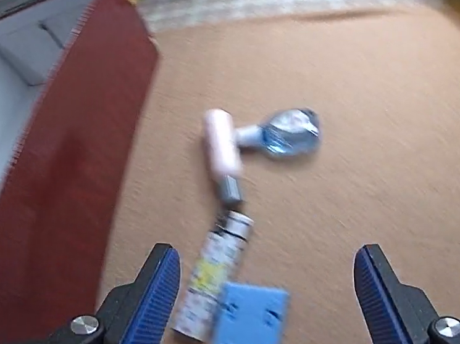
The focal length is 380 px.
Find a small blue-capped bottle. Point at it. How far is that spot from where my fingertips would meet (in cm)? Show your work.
Where the fingertips would meet: pixel (268, 259), depth ≈ 12.9 cm
Small blue-capped bottle: pixel (292, 133), depth ≈ 25.4 cm
Ahead = object depth − fingertip depth = 25.4 − 12.9 = 12.5 cm
Right of the fingertips ≈ 1.7 cm
Down from the fingertips ≈ -5.0 cm
Distance = √(ahead² + right² + down²) = √(12.5² + 1.7² + (-5.0)²) = 13.6 cm
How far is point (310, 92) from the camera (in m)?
0.289
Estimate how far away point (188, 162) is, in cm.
28.0
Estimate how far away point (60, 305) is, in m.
0.197
